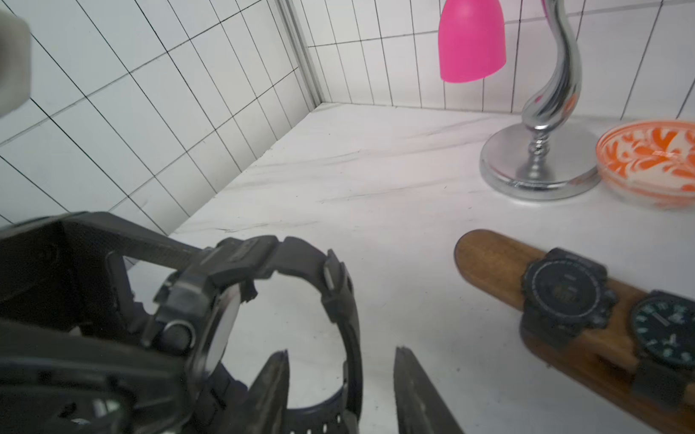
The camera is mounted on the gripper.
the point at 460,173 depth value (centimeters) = 46.2
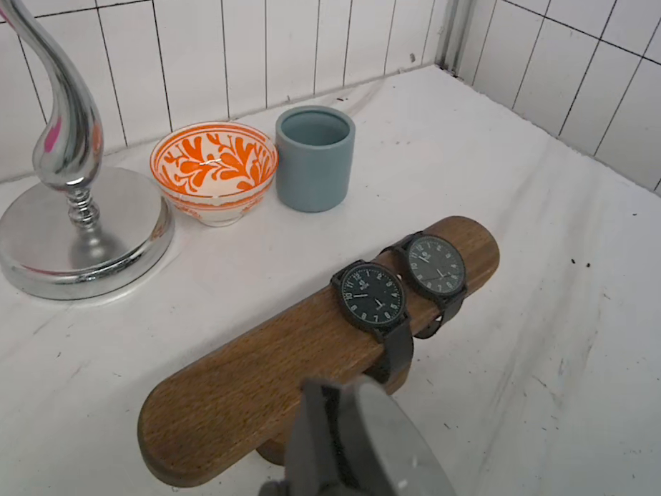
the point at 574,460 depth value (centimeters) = 32.7
